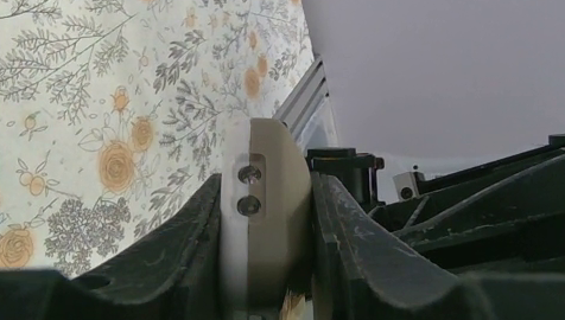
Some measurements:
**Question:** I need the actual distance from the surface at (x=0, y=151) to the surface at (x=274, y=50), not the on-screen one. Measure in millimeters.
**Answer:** 442

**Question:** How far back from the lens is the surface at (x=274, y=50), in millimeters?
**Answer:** 698

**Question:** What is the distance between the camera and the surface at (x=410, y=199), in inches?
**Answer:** 9.0

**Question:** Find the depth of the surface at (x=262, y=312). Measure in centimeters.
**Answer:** 11.1

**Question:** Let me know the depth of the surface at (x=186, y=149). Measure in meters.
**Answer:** 0.500

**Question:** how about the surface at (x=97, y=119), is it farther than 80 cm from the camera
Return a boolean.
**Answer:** False

